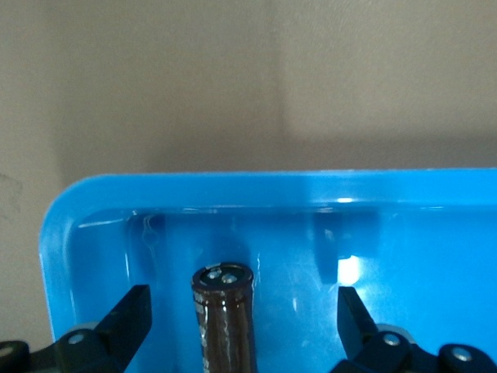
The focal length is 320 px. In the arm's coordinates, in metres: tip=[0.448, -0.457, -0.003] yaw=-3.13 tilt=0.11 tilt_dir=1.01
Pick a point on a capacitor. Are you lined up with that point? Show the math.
Capacitor: at (225, 329)
Where the gripper would land: (244, 304)
Error right in the picture ≈ -0.006 m
Error up in the picture ≈ 0.001 m
Picture right, in the arm's axes = (cos(yaw), sin(yaw)) = (cos(-3.13), sin(-3.13)) = (-1.000, -0.012)
Picture up, in the arm's axes = (-sin(yaw), cos(yaw)) = (0.012, -1.000)
Move = error right × picture right + error up × picture up = -0.006 × (-1.000, -0.012) + 0.001 × (0.012, -1.000) = (0.006, -0.001) m
Target = tip + move = (0.448, -0.457) + (0.006, -0.001) = (0.454, -0.458) m
Distance to move = √(0.006² + (-0.001)²) = 0.006 m
Lined up (within 0.02 m)? 0.006 < 0.02, so yes
